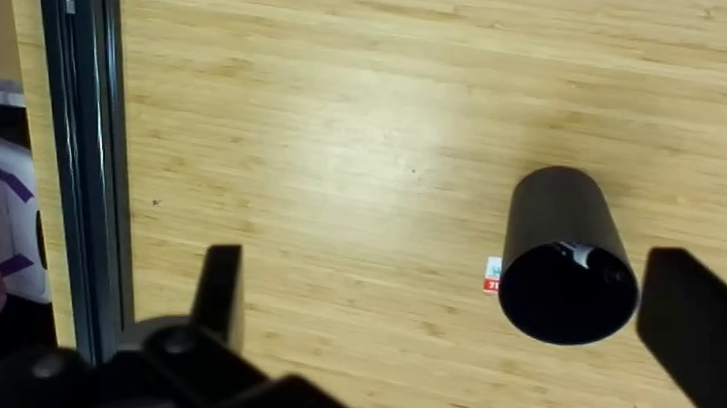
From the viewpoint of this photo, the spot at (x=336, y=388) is seventy-seven centimetres away.
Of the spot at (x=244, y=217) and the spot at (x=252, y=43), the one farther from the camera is the spot at (x=244, y=217).
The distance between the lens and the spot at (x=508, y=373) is seventy-one centimetres.
